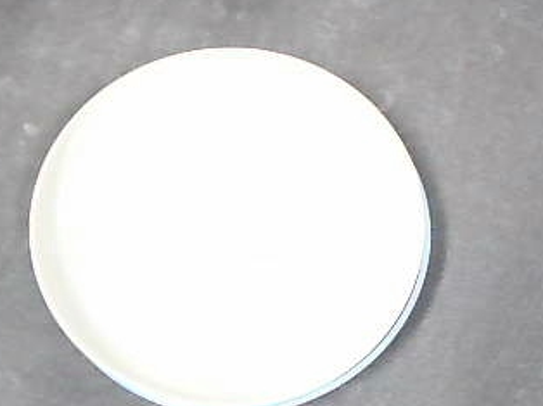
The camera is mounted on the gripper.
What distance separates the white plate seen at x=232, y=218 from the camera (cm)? 43.1 centimeters
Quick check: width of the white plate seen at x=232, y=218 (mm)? 205 millimeters
